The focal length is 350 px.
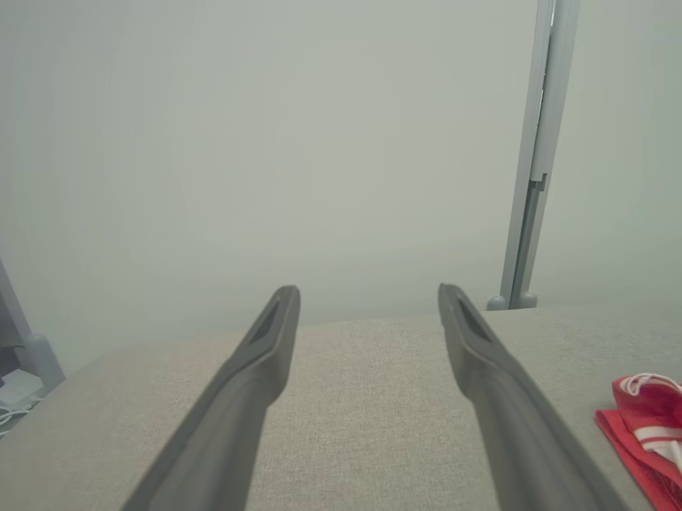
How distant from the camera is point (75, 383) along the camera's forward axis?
38.7 cm

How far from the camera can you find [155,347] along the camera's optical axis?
438 millimetres

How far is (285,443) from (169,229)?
1.699 feet

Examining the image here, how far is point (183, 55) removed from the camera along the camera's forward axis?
0.57 meters

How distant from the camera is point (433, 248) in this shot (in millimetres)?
690

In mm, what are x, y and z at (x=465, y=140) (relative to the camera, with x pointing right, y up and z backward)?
(228, 211, -622)

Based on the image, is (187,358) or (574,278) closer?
(187,358)

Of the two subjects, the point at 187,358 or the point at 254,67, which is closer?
the point at 187,358

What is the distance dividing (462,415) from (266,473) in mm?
156

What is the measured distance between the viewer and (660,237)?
689mm

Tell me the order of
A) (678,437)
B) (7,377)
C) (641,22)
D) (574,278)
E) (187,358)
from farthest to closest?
1. (7,377)
2. (574,278)
3. (641,22)
4. (187,358)
5. (678,437)

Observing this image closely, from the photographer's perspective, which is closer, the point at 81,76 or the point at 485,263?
the point at 81,76

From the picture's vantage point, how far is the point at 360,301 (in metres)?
0.72

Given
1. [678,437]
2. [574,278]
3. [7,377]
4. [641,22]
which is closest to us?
[678,437]

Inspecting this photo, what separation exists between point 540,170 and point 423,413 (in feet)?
1.88

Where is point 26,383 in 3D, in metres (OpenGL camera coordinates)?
(-0.848, -0.347, -0.966)

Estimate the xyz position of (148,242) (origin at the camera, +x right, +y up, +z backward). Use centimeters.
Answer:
(-35.2, 2.3, -66.8)

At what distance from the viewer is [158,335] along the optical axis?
2.404 feet

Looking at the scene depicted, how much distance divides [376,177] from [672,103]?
58.6cm

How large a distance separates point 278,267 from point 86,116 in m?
0.39

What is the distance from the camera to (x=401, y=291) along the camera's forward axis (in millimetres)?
721

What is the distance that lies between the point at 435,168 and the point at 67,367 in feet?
2.82

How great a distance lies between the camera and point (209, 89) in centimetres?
58.7
